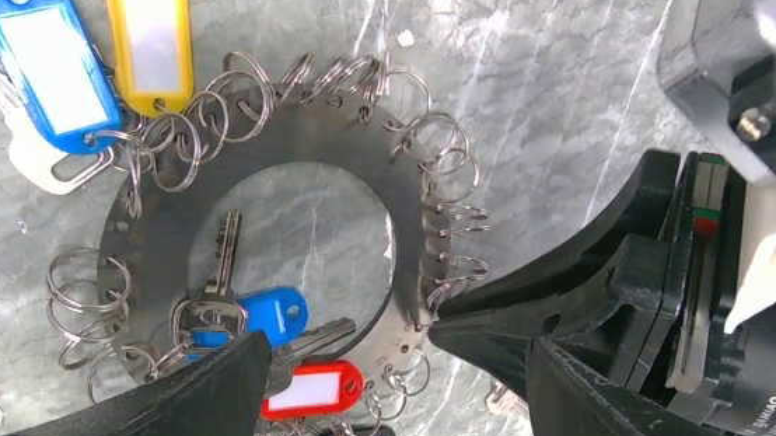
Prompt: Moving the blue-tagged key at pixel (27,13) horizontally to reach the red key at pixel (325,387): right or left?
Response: Right.

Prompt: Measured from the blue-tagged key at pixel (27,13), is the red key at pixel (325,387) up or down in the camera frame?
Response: Down.

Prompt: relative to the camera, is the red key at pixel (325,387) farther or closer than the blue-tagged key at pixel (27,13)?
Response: Farther.

